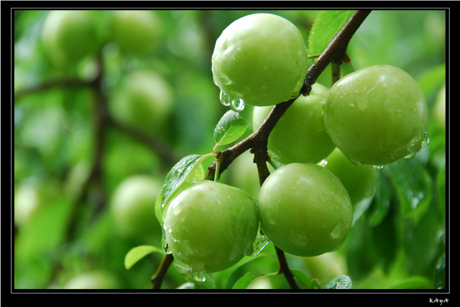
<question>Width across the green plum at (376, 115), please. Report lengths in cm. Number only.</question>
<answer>3.8</answer>
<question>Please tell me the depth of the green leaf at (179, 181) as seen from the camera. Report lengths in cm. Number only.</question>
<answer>25.0</answer>
